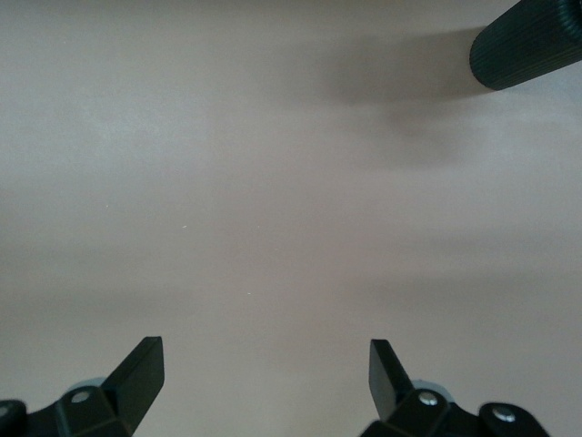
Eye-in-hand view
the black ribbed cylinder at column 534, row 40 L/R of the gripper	right
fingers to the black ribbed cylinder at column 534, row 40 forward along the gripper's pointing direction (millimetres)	242
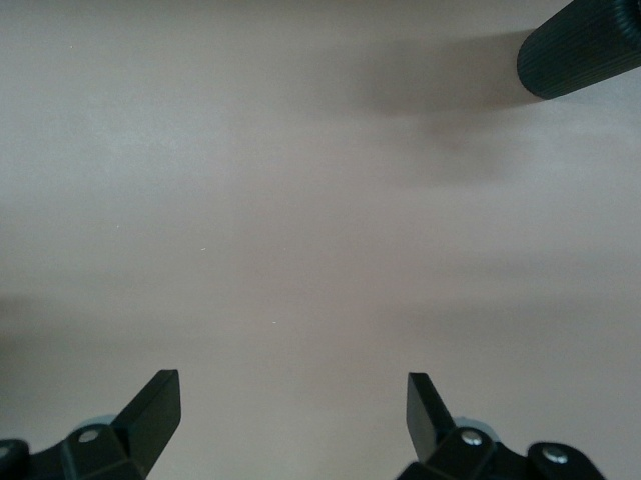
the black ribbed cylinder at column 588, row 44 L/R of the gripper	right
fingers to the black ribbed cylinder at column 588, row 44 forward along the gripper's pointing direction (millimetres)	242
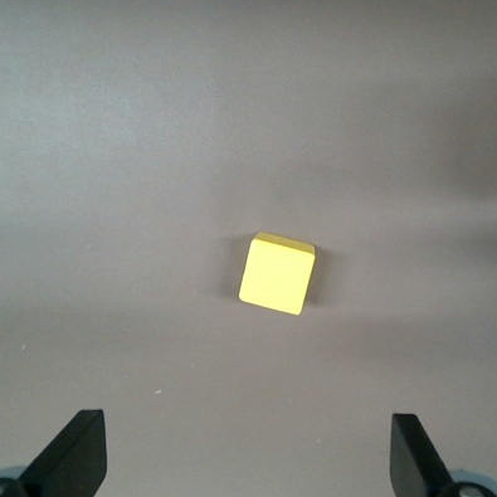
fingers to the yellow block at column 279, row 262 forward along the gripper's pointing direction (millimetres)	213
